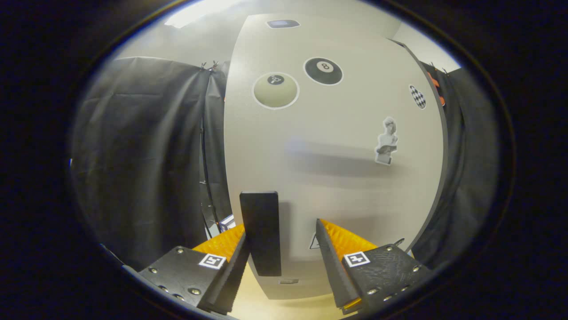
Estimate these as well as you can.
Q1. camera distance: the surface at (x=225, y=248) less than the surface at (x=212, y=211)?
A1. yes

